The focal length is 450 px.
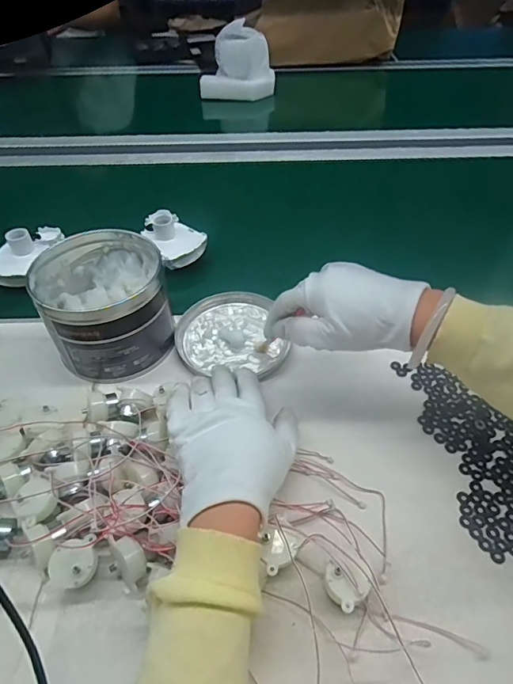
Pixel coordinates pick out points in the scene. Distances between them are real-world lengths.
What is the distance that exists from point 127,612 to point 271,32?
119.4 centimetres

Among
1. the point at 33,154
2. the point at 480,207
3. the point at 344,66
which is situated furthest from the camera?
the point at 344,66

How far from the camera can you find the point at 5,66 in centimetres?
117.9

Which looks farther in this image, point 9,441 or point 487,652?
point 9,441

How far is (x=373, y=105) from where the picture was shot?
1175mm

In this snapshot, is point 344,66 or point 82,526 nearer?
point 82,526

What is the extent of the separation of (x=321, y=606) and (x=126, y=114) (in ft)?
5.538

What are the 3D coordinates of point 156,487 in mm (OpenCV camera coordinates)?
(-80, 117, 357)

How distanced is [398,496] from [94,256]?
0.399m

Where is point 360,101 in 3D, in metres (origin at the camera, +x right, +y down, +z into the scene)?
(0.274, -0.632, 1.171)

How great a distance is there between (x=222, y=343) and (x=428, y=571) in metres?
0.290

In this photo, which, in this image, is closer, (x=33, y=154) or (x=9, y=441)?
(x=9, y=441)

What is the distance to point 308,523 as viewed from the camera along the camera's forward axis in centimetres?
36.6

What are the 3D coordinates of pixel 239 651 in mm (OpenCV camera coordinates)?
(-10, 182, 262)

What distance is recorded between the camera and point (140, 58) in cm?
120.8

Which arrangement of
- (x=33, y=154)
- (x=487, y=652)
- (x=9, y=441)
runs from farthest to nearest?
1. (x=33, y=154)
2. (x=9, y=441)
3. (x=487, y=652)

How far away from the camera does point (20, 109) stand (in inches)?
50.46

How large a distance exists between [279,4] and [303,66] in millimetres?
148

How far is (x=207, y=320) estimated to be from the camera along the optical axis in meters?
0.523

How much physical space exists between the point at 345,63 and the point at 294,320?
100.3 centimetres

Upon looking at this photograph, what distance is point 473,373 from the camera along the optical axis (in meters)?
0.331

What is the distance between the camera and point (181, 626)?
0.248 m

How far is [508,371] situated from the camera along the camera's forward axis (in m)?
0.310
